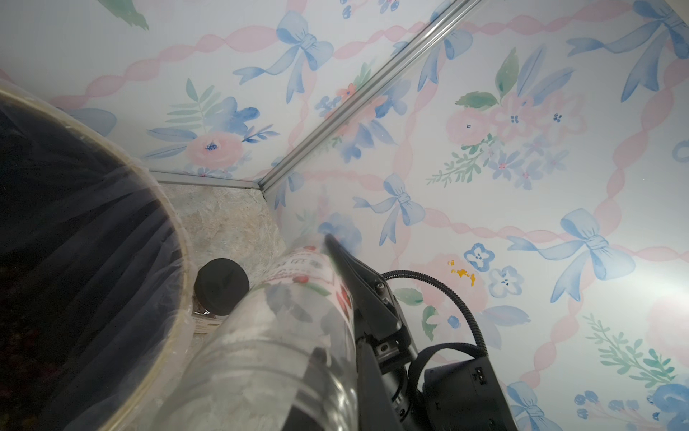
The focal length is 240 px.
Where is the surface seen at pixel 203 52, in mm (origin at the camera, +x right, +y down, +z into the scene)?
(-213, -244, 375)

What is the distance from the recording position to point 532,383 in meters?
0.556

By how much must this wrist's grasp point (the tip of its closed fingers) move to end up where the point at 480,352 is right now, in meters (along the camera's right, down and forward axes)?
(0.108, 0.045, 0.088)

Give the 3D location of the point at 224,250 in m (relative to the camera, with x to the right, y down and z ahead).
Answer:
(-0.265, 0.066, 0.552)

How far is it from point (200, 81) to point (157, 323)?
390 mm

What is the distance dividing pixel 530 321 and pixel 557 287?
90 millimetres

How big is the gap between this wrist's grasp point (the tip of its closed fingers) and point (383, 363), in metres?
0.102

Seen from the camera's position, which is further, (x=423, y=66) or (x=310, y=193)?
(x=310, y=193)

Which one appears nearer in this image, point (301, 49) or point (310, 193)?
point (301, 49)

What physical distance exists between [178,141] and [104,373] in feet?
1.414

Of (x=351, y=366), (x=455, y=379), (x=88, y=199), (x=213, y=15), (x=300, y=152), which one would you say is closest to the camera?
(x=351, y=366)

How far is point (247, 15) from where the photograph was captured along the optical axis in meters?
0.363

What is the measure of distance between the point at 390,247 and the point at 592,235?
42.3cm

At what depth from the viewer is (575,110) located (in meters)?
0.502

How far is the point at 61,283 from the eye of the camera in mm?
245

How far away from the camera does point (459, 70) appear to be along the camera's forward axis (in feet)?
1.932

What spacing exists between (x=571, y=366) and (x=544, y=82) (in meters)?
0.584

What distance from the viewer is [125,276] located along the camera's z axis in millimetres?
214

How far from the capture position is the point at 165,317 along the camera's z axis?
174 millimetres

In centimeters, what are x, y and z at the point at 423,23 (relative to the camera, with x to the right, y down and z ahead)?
(19.9, -43.6, 57.1)

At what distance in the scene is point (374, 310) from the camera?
166 millimetres

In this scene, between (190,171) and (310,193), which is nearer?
(190,171)

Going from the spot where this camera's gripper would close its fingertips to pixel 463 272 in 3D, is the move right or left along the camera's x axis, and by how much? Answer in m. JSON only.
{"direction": "right", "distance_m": 0.309}

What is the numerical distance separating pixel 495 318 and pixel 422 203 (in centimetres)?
30.8

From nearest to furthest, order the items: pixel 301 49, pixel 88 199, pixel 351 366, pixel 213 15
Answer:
pixel 351 366
pixel 88 199
pixel 213 15
pixel 301 49

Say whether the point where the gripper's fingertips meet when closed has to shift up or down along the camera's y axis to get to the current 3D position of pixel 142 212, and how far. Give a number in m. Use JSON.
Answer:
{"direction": "up", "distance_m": 0.056}

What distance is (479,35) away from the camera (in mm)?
567
